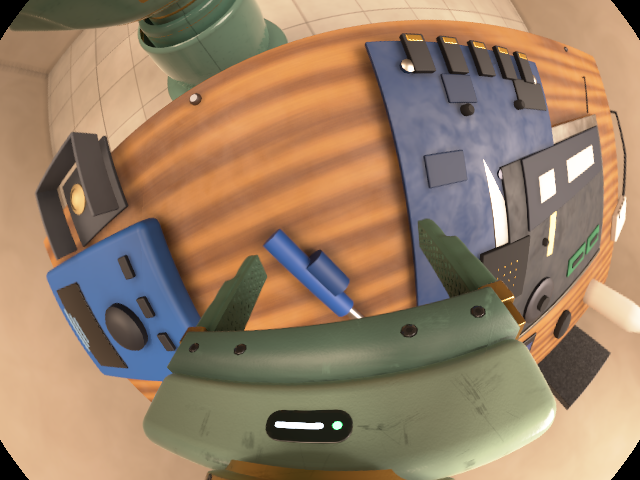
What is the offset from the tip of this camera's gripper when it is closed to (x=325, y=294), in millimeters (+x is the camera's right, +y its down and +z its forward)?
(-6, 56, 108)

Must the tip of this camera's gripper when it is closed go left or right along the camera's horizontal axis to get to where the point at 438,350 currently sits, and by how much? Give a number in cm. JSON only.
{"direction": "right", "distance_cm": 1.7}

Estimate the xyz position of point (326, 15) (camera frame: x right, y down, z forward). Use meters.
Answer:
(0.031, -1.076, 0.710)

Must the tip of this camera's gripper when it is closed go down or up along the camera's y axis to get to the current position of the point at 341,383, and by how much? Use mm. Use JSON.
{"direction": "down", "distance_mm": 26}

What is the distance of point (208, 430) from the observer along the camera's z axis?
3.7 centimetres

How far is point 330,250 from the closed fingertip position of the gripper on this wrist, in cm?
12.3

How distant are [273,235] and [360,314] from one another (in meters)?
0.151

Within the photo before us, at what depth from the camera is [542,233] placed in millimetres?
270

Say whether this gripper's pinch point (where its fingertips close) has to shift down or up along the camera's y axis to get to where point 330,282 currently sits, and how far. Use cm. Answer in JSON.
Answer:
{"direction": "down", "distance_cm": 4.1}

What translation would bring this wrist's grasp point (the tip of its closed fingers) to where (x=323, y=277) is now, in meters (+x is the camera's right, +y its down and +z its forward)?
(-0.008, 0.034, 0.098)

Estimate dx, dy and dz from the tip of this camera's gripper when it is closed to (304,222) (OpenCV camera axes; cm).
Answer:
(-3.0, -2.8, 11.1)

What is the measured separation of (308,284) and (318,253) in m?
0.037

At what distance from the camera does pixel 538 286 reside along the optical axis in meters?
0.297

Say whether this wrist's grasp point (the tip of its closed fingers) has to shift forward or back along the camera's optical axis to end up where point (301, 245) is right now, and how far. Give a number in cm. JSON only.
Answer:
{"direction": "forward", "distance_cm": 11.8}

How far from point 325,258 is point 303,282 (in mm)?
38

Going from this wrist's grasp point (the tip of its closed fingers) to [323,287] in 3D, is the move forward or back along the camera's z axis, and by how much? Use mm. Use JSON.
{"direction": "forward", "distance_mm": 106}

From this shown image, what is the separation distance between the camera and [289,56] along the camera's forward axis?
8.05 inches

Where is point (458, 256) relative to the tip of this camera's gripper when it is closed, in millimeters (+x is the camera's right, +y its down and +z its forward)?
(52, 0, -60)

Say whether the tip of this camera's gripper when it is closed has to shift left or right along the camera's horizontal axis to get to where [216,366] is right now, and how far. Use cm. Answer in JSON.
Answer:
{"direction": "left", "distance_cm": 4.4}

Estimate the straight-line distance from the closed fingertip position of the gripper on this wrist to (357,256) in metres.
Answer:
0.133
